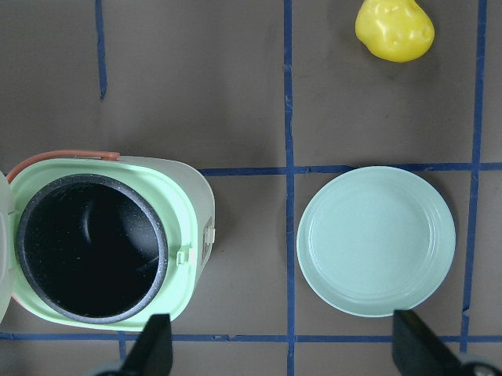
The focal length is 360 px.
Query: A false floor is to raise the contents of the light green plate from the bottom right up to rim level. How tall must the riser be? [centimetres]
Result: 1.4 centimeters
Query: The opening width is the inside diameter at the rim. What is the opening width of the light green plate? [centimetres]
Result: 18.8 centimeters
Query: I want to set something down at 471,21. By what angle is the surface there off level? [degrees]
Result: 0 deg
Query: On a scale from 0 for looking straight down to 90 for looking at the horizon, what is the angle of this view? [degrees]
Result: 9 deg
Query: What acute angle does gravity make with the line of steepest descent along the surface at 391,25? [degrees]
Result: 78 deg
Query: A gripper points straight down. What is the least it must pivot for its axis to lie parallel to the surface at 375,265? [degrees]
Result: 89 deg
